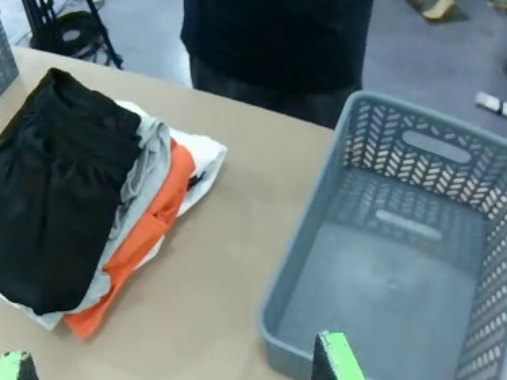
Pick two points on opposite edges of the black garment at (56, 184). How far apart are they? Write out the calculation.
Actual size ≈ 22.2 cm
Endpoints: (4, 295), (99, 94)
Apparent size = √((99 - 4)² + (295 - 94)²) = 222 px
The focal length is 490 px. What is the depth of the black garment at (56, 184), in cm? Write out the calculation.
Distance = focal length × actual size / apparent size = 490 × 22.2 / 222 = 49.0 cm
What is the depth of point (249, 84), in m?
0.837
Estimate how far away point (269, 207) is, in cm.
59.5
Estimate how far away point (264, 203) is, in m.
0.599
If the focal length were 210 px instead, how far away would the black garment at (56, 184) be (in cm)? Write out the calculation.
Distance = focal length × actual size / apparent size = 210 × 22.2 / 222 = 21.0 cm
